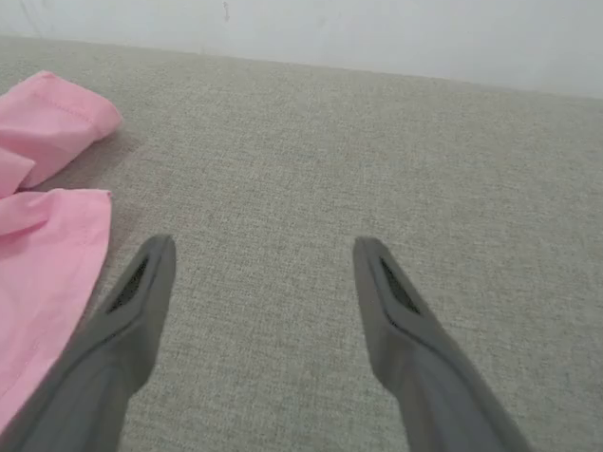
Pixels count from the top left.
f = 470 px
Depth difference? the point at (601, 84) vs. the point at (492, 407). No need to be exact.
43 centimetres
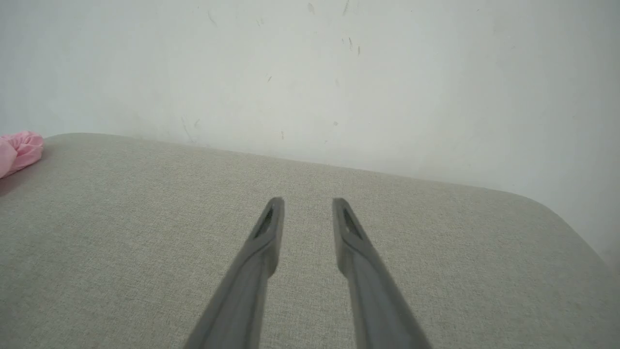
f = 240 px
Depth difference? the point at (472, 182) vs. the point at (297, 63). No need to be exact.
8 centimetres
